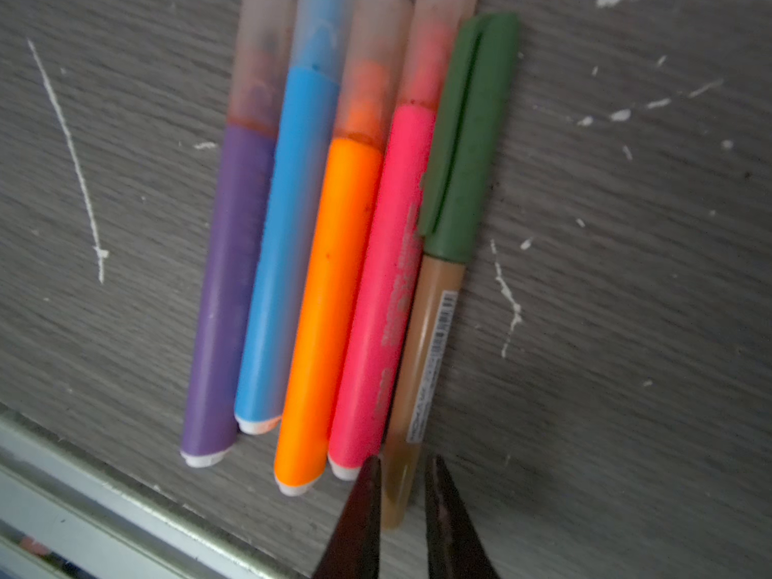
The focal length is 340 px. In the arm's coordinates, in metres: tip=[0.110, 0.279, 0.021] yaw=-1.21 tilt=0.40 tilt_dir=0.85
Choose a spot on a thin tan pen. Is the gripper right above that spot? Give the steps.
Thin tan pen: at (422, 366)
Spot straight below the gripper: (415, 468)
Error right in the picture ≈ 0.002 m
Error up in the picture ≈ 0.028 m
Picture right, in the arm's axes = (cos(yaw), sin(yaw)) = (cos(-1.21), sin(-1.21)) = (0.353, -0.936)
Picture up, in the arm's axes = (-sin(yaw), cos(yaw)) = (0.936, 0.353)
Move = error right × picture right + error up × picture up = 0.002 × (0.353, -0.936) + 0.028 × (0.936, 0.353) = (0.027, 0.008) m
New position = tip + move = (0.110, 0.279) + (0.027, 0.008) = (0.137, 0.287) m
Distance to move = √(0.027² + 0.008²) = 0.028 m
Lined up (within 0.02 m)? 0.028 ≥ 0.02, so no
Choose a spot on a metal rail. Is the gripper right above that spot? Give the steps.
Metal rail: at (45, 471)
Spot straight below the gripper: (415, 468)
Error right in the picture ≈ -0.148 m
Error up in the picture ≈ -0.025 m
Picture right, in the arm's axes = (cos(yaw), sin(yaw)) = (cos(-1.21), sin(-1.21)) = (0.353, -0.936)
Picture up, in the arm's axes = (-sin(yaw), cos(yaw)) = (0.936, 0.353)
Move = error right × picture right + error up × picture up = -0.148 × (0.353, -0.936) + (-0.025) × (0.936, 0.353) = (-0.076, 0.130) m
New position = tip + move = (0.110, 0.279) + (-0.076, 0.130) = (0.034, 0.409) m
Distance to move = √((-0.076)² + 0.130²) = 0.151 m
Lined up (within 0.02 m)? 0.151 ≥ 0.02, so no
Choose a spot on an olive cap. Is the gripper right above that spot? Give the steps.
Olive cap: at (468, 143)
Spot straight below the gripper: (415, 468)
Error right in the picture ≈ 0.013 m
Error up in the picture ≈ 0.080 m
Picture right, in the arm's axes = (cos(yaw), sin(yaw)) = (cos(-1.21), sin(-1.21)) = (0.353, -0.936)
Picture up, in the arm's axes = (-sin(yaw), cos(yaw)) = (0.936, 0.353)
Move = error right × picture right + error up × picture up = 0.013 × (0.353, -0.936) + 0.080 × (0.936, 0.353) = (0.079, 0.016) m
New position = tip + move = (0.110, 0.279) + (0.079, 0.016) = (0.189, 0.295) m
Distance to move = √(0.079² + 0.016²) = 0.081 m
Lined up (within 0.02 m)? 0.081 ≥ 0.02, so no
